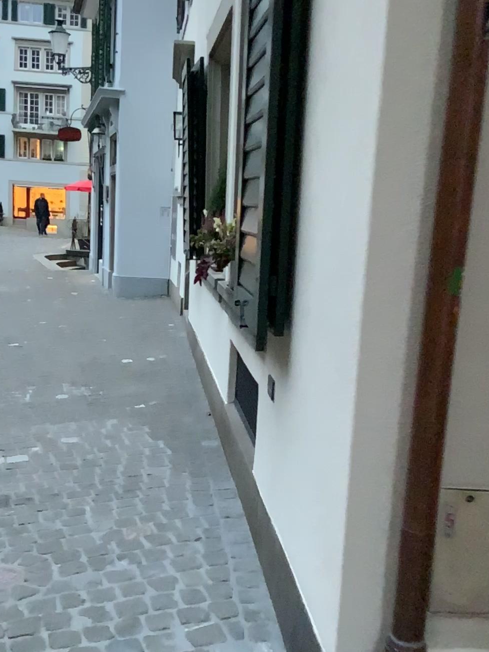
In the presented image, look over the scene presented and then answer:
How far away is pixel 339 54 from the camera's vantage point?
2021mm

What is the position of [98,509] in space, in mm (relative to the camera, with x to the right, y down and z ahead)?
(-605, 763, 3305)

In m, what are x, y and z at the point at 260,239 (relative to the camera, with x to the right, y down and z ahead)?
(0.05, -0.26, 2.42)

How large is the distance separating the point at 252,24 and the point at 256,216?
0.57 metres

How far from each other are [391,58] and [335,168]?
470mm

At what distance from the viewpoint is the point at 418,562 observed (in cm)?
169

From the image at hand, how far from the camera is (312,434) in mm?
2092

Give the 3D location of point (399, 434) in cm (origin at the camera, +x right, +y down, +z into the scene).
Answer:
(33, 23, 168)

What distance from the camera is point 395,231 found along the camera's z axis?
161cm

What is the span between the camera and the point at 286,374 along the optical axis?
2.47 meters

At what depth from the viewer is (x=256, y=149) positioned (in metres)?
2.47

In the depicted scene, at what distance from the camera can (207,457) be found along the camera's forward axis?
3973mm

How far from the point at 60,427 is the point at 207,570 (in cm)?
188

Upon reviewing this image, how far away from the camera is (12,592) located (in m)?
2.60

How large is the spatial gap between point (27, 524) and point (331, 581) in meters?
1.66

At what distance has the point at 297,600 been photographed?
2.11 metres

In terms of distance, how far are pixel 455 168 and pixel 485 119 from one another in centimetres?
14
